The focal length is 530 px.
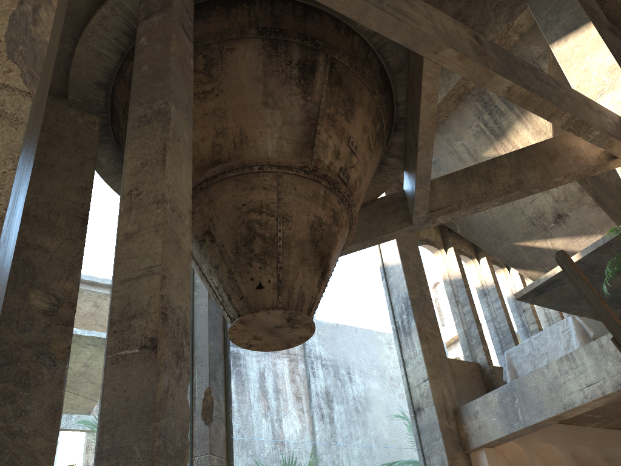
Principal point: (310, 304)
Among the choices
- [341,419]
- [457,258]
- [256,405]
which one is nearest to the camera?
[457,258]

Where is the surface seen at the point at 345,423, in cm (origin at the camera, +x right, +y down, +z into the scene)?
(337, 1148, 5157)

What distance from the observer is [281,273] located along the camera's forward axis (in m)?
4.78

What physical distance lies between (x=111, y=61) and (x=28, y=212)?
1.77 metres

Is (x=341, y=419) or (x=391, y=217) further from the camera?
(x=341, y=419)

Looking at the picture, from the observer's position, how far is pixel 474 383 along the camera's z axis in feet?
31.6

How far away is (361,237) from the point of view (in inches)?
291

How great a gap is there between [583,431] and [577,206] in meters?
4.12

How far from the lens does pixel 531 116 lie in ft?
30.8

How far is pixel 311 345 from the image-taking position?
52.7m

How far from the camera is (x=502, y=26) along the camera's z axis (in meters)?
8.90

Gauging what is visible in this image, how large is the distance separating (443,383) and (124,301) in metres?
7.21

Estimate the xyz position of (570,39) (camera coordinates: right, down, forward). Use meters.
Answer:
(3.73, -3.80, 7.64)

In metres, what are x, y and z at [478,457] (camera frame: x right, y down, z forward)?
(2.65, 2.39, 8.39)

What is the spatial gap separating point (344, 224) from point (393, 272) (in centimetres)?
507

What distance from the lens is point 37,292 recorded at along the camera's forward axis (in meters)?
4.59

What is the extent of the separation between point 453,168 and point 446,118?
0.98 metres

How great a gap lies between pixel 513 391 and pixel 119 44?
22.2 feet

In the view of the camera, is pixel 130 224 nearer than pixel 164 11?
Yes

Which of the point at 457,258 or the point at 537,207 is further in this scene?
the point at 457,258

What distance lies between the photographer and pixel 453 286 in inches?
429

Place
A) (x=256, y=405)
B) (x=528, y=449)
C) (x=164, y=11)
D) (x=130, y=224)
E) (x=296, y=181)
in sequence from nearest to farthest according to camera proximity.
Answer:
(x=130, y=224) → (x=164, y=11) → (x=296, y=181) → (x=528, y=449) → (x=256, y=405)

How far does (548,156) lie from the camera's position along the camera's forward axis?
6828mm
